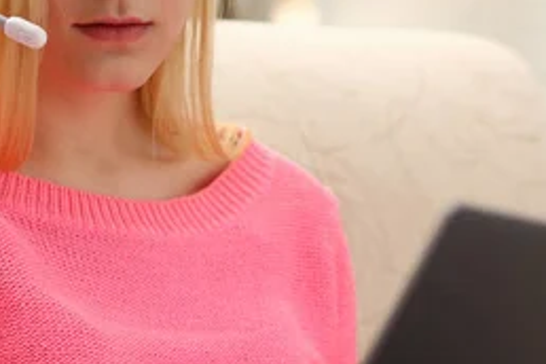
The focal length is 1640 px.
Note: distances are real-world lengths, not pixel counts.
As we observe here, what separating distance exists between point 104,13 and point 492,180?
0.50m

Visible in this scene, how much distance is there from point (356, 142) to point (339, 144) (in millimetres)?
15

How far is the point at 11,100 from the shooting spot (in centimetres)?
96

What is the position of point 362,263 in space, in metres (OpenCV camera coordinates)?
(0.07, 0.07, 1.31)

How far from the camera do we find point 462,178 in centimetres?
136

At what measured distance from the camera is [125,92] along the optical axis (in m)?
1.07

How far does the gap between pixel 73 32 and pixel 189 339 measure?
19 centimetres

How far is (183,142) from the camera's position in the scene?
1114 millimetres

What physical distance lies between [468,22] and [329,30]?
4.18 feet

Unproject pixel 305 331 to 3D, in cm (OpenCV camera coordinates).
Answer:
(2, 10, 111)

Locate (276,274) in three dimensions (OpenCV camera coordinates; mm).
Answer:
(2, 61, 1092)

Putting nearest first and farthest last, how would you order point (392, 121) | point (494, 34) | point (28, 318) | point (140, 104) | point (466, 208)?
point (466, 208) → point (28, 318) → point (140, 104) → point (392, 121) → point (494, 34)

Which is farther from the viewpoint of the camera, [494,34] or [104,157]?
[494,34]

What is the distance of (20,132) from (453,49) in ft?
1.91

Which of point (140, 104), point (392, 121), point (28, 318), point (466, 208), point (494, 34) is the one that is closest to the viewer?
point (466, 208)

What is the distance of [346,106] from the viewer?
4.42ft

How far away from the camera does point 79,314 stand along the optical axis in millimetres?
937

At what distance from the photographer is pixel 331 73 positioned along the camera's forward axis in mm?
1365

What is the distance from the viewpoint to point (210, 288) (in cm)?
103

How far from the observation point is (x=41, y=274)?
95 centimetres

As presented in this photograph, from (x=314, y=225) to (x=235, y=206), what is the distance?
8 centimetres

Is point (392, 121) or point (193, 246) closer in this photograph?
point (193, 246)
